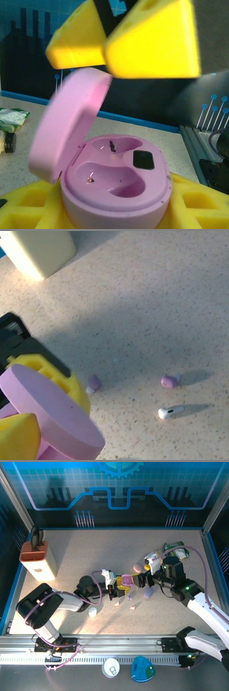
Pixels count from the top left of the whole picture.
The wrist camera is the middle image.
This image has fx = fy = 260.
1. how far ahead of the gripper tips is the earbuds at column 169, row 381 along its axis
0.212 meters
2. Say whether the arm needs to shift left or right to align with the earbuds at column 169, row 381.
Right
